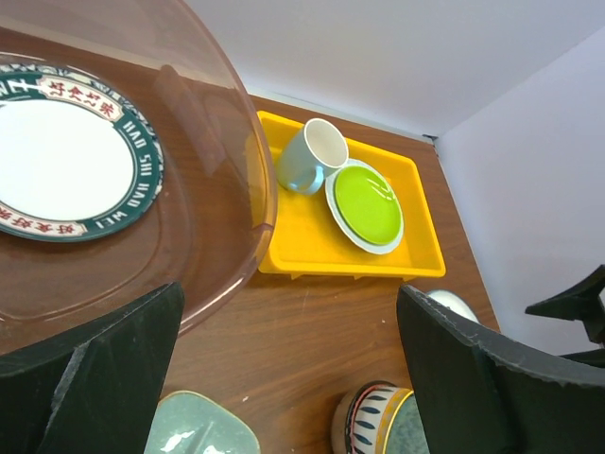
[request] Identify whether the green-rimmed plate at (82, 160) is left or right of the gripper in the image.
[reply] left
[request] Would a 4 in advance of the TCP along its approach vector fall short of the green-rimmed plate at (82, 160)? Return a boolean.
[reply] True
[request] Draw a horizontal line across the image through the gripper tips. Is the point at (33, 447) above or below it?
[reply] Below
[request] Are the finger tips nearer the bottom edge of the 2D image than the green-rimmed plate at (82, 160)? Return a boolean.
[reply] True
